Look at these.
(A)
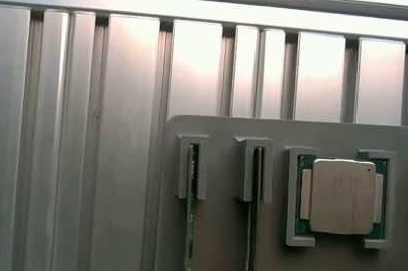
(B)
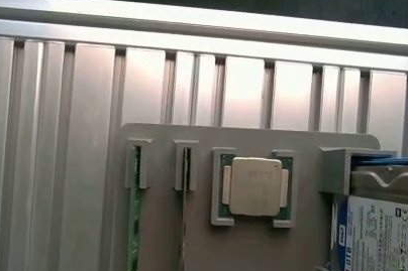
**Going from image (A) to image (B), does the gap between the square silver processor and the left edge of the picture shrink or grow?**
Shrink

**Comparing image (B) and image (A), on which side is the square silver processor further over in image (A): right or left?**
Right

